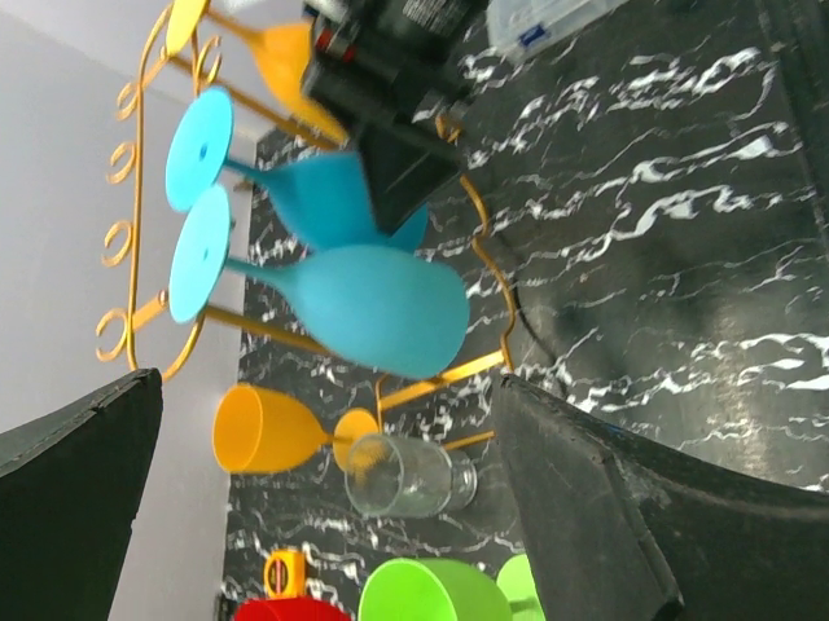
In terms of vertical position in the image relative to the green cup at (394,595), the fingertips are further up.
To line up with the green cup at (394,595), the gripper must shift right.
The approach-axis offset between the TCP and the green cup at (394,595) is 1.6 centimeters.
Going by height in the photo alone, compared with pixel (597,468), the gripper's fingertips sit higher.
